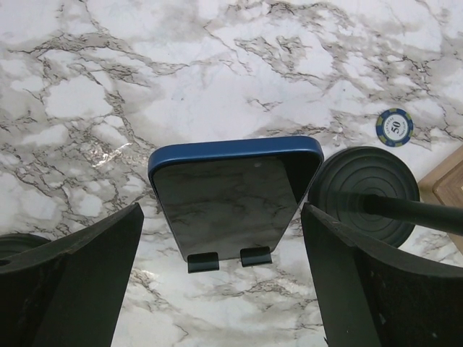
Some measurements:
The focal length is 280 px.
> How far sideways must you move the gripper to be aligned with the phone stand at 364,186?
right 0.132 metres
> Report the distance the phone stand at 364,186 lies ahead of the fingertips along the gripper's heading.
~0.085 metres
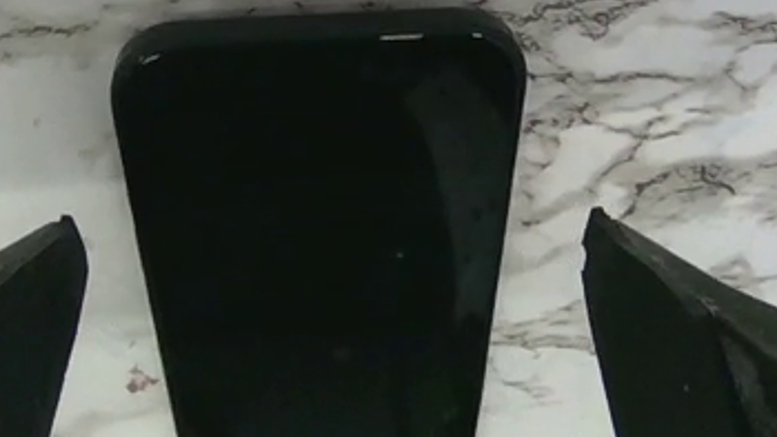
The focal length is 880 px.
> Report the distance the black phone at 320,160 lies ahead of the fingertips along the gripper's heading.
~0.017 metres
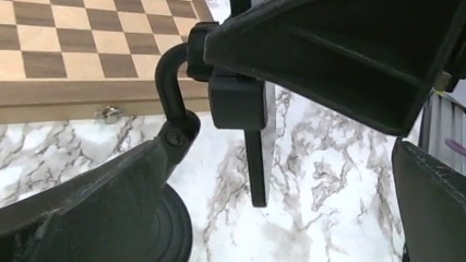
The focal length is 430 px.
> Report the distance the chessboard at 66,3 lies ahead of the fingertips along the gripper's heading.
~0.253 metres
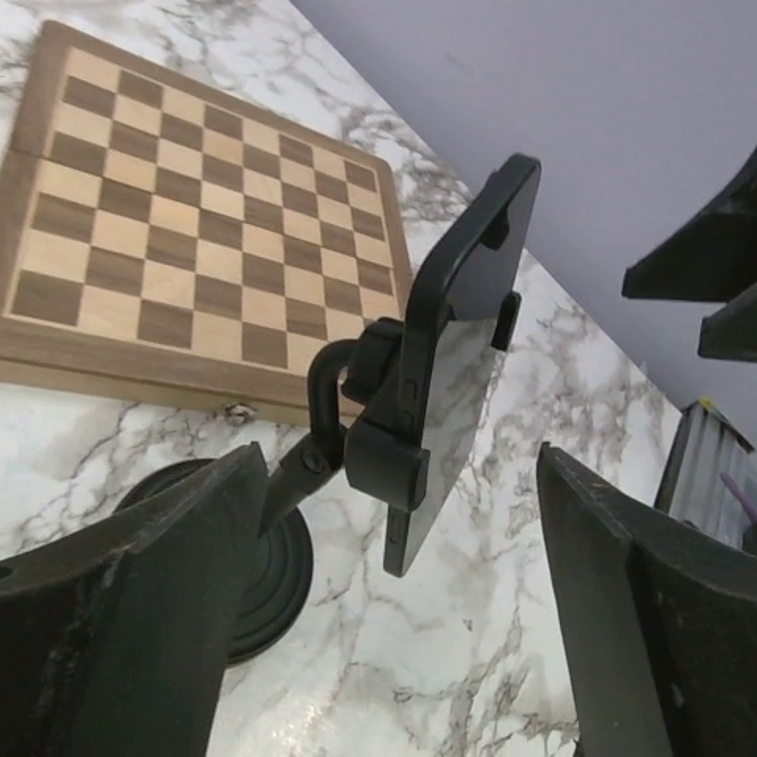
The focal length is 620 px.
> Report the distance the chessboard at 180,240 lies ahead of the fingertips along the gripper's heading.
~0.249 metres
